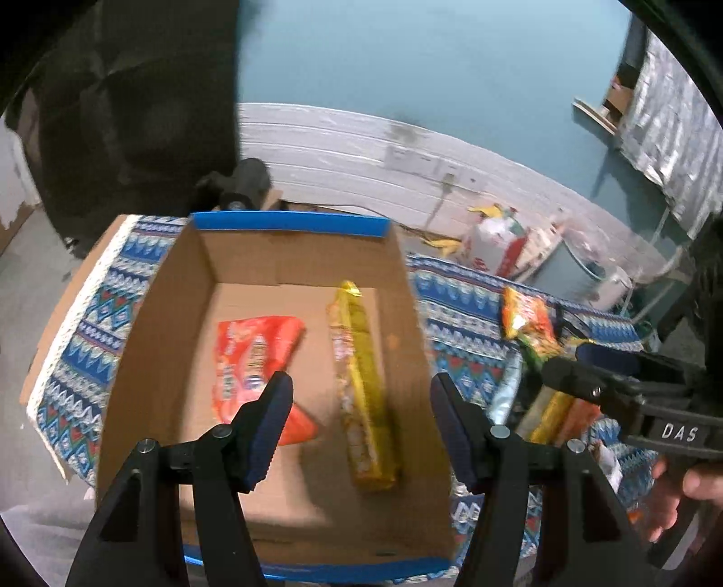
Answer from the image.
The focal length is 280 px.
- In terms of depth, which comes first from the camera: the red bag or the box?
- The box
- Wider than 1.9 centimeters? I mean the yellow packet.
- Yes
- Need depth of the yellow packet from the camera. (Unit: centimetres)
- 23.6 centimeters
